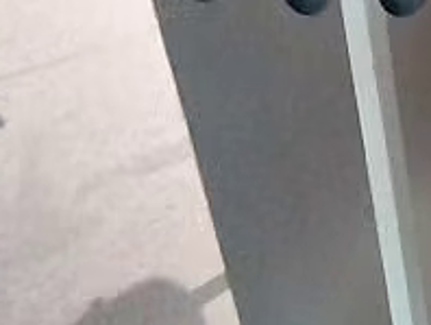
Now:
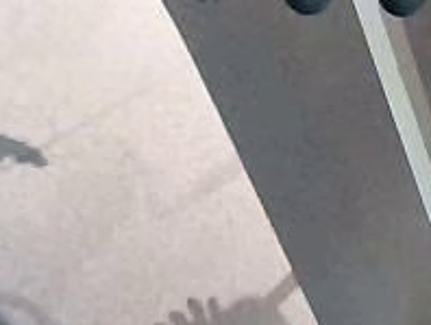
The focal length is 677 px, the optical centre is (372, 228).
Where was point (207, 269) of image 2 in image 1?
[133, 254]
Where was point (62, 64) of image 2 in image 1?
[13, 2]
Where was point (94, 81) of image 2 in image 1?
[46, 29]
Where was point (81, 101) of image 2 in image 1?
[27, 46]
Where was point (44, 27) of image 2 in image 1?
out of view
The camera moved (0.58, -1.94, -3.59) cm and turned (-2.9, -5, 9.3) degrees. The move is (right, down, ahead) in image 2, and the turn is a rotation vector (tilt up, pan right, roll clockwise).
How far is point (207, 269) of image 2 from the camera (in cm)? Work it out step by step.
Same point in image 1: (133, 254)
Lens distortion: small
Without the rotation = (133, 254) rotated by (2.9, 5, -9.3) degrees = (202, 252)
Parallax in y = 252 - 269 = -17 px
Pixels from centre = 252 - 228 = 24 px
Depth = (focal length * move down - pixels from centre * move ahead) / parallax = (677 * (-1.94) - 24 * (-3.59)) / (-17) = (-1313.38 - (-86.16)) / (-17) = -1227.22 / (-17) = 72.2 cm
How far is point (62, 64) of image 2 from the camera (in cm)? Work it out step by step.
Same point in image 1: (13, 2)
Lens distortion: small
Without the rotation = (13, 2) rotated by (2.9, 5, -9.3) degrees = (47, 29)
Parallax in y = 29 - 64 = -35 px
Pixels from centre = 29 - 228 = -199 px
Depth = (focal length * move down - pixels from centre * move ahead) / parallax = (677 * (-1.94) - (-199) * (-3.59)) / (-35) = (-1313.38 - 714.41) / (-35) = -2027.79 / (-35) = 57.9 cm
